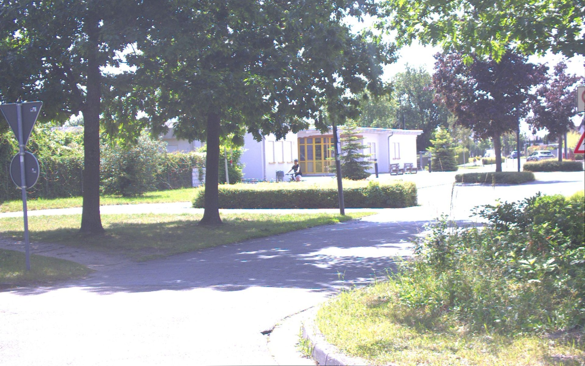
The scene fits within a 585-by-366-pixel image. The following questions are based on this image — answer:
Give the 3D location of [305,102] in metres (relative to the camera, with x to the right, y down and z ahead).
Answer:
(0.35, -1.74, 23.82)

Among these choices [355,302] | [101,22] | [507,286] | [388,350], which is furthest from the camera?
[101,22]

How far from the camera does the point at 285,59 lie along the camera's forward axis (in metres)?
23.2

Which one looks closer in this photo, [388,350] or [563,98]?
[388,350]

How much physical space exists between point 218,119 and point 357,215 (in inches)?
203

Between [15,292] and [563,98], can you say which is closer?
[15,292]

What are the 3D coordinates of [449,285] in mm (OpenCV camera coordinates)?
(1575, 1042, 10344)

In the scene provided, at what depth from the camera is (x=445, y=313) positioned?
9795 millimetres

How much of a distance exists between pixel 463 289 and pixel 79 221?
19382 millimetres

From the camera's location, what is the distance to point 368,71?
84.7 feet

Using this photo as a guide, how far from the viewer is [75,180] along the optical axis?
4242 centimetres

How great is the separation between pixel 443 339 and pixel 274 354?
148cm

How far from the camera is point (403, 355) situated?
8.01m

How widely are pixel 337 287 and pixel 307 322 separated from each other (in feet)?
10.2

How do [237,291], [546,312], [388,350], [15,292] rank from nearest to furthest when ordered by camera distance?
[388,350]
[546,312]
[237,291]
[15,292]

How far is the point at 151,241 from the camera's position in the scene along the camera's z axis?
853 inches

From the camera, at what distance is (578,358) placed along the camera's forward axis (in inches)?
302

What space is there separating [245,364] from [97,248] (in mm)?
12787

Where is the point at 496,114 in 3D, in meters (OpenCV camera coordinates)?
(10.26, -3.22, 52.11)

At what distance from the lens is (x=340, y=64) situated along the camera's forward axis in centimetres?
2346

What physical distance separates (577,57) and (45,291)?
25.0ft

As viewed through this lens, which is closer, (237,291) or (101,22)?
(237,291)

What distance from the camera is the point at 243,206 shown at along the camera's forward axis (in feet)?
110
